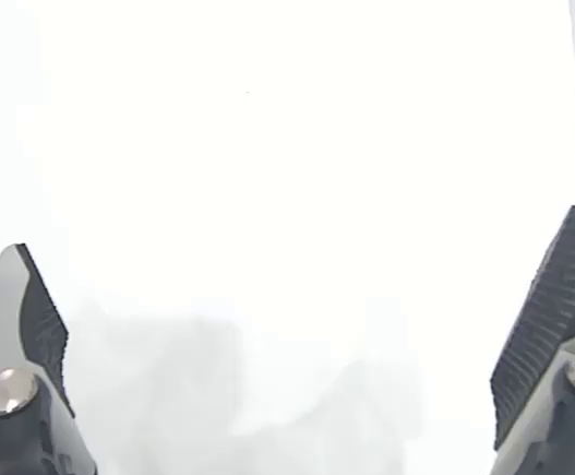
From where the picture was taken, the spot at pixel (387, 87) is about 245 millimetres away.
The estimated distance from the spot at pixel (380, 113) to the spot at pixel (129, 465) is 171 millimetres.
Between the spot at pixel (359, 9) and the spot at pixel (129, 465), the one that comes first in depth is the spot at pixel (129, 465).
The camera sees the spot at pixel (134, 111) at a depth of 232 millimetres.
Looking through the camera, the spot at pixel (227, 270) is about 210 millimetres away.
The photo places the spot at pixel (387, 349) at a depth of 202 millimetres.
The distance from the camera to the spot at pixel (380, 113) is 240 millimetres.
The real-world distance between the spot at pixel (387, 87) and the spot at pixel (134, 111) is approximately 116 millimetres.
